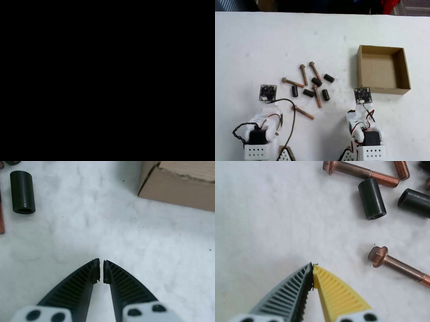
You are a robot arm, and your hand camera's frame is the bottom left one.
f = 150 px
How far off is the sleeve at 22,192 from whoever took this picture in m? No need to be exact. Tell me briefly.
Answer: The depth is 0.14 m.
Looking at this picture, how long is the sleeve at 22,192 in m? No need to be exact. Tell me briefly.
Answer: Somewhere around 0.04 m.
